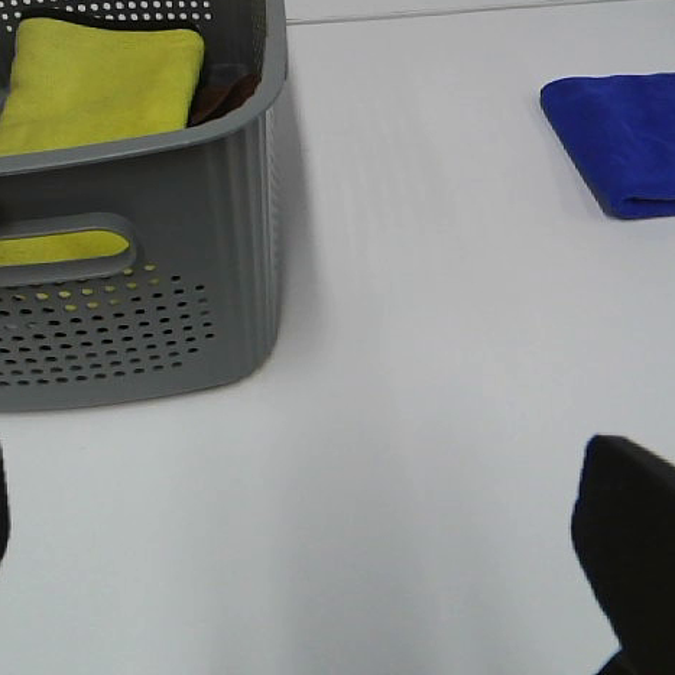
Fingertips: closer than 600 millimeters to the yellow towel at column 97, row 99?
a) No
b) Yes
b
